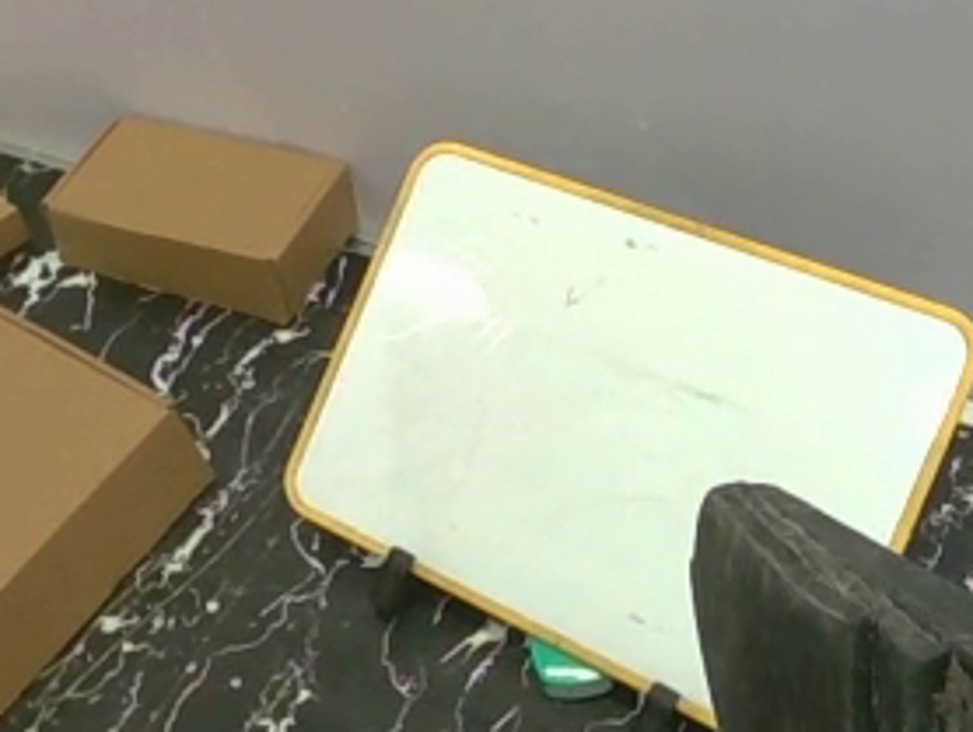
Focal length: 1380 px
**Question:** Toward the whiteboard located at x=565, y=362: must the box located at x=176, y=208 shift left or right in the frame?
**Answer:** right

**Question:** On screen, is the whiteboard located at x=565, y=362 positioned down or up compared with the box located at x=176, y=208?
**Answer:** down

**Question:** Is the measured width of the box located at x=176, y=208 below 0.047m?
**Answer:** no

